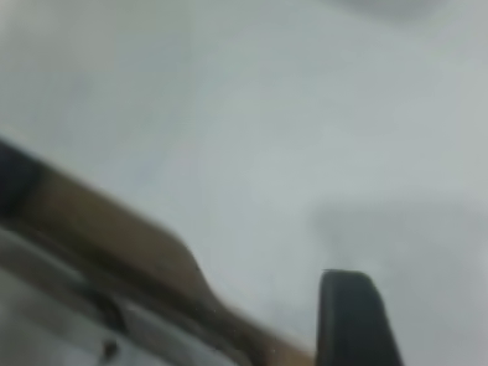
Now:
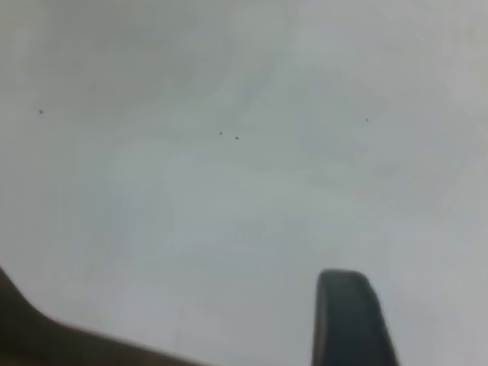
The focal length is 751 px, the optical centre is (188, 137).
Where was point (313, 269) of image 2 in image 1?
[466, 326]
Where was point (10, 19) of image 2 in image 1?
[234, 27]
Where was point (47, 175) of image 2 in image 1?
[244, 186]
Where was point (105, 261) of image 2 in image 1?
[282, 274]
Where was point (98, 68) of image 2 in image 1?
[306, 92]
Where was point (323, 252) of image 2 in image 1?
[480, 312]
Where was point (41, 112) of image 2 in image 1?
[248, 126]
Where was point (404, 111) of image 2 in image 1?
out of view
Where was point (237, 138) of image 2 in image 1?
[423, 187]
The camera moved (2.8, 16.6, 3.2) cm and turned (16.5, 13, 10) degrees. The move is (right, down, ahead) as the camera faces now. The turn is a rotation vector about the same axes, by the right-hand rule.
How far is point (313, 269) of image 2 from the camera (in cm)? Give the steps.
Same point in image 1: (466, 326)
Lens distortion: small
With the camera's turn undone = (466, 326) rotated by (-16.5, -13, -10) degrees = (353, 518)
Shift in y = 518 - 269 = 249 px
Pixels from centre = 518 - 137 = 381 px
Depth = (focal length * move down - pixels from centre * move ahead) / shift = (751 * 16.6 - 381 * 3.2) / 249 = (12466.6 - 1219.2) / 249 = 11247.4 / 249 = 45.2 cm
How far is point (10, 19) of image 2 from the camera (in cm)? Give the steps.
Same point in image 1: (234, 27)
Lens distortion: small
With the camera's turn undone = (234, 27) rotated by (-16.5, -13, -10) degrees = (61, 253)
Shift in y = 253 - 19 = 234 px
Pixels from centre = 253 - 137 = 116 px
Depth = (focal length * move down - pixels from centre * move ahead) / shift = (751 * 16.6 - 116 * 3.2) / 234 = (12466.6 - 371.2) / 234 = 12095.4 / 234 = 51.7 cm
